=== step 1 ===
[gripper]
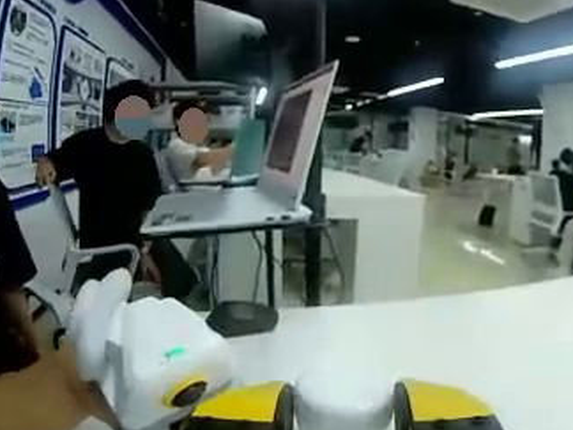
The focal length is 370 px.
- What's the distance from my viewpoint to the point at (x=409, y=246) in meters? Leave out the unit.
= 1.97
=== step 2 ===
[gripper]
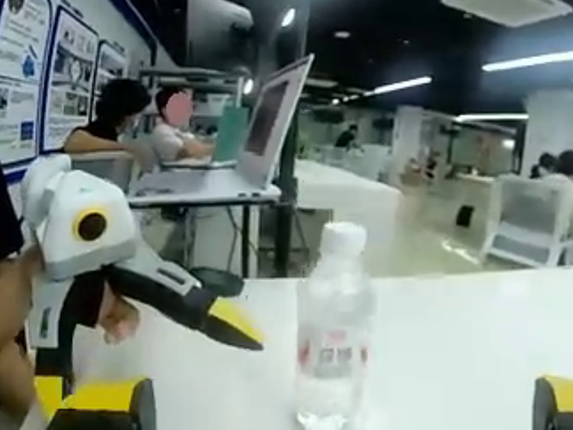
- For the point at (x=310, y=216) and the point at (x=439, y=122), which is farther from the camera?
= point at (x=439, y=122)
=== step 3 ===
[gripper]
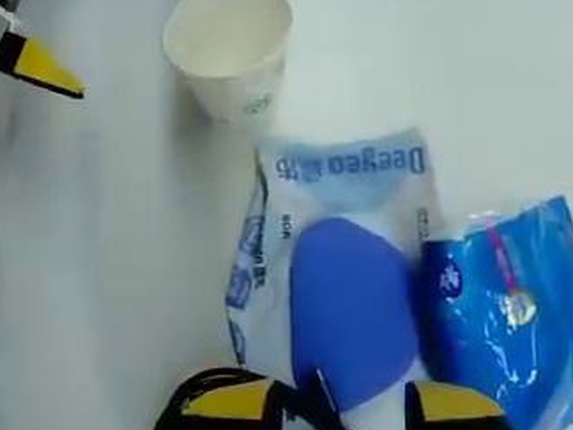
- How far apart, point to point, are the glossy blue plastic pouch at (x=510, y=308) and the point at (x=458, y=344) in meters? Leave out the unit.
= 0.03
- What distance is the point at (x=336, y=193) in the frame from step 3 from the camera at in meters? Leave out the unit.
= 0.22
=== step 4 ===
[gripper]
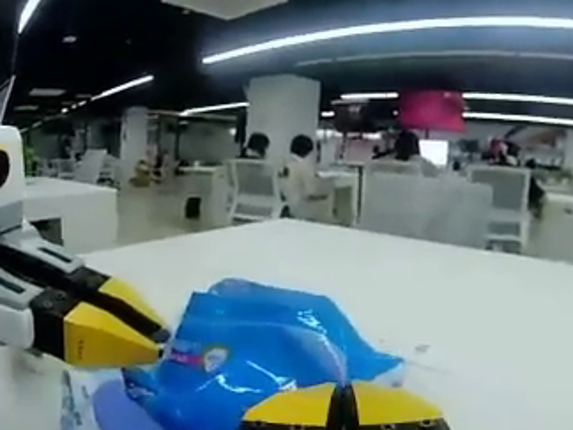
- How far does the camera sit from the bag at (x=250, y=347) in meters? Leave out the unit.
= 0.15
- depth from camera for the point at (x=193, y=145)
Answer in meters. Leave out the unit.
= 5.00
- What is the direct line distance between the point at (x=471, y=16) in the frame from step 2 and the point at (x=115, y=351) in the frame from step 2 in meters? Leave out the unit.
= 4.14
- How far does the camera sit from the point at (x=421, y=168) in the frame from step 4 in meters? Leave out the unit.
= 2.44
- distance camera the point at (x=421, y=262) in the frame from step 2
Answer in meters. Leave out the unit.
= 2.92
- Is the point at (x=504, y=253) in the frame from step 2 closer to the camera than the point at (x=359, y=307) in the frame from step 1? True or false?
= false
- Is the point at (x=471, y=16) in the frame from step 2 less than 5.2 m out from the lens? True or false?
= true
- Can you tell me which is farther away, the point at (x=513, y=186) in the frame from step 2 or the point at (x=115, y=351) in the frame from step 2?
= point at (x=513, y=186) in the frame from step 2
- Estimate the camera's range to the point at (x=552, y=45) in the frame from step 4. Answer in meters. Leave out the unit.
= 3.46
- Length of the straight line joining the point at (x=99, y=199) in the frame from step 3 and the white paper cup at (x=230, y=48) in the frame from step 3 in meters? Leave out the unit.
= 0.14
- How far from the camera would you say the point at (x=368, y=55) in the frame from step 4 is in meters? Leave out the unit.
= 4.44
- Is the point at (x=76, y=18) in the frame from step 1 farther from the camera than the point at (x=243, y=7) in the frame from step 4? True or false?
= false
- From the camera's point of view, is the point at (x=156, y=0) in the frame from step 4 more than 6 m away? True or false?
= false
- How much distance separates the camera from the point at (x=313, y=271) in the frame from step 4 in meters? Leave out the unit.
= 0.69
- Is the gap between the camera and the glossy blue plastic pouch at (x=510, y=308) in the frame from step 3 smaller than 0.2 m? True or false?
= true
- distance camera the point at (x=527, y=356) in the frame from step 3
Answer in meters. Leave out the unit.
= 0.15
